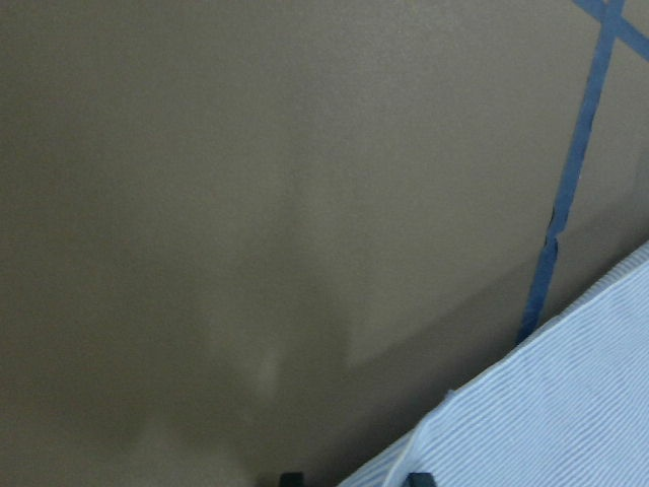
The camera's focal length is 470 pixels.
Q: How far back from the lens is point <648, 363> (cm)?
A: 22 cm
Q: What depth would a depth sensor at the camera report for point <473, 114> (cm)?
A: 18 cm
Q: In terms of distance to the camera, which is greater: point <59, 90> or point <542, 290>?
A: Point <542, 290>
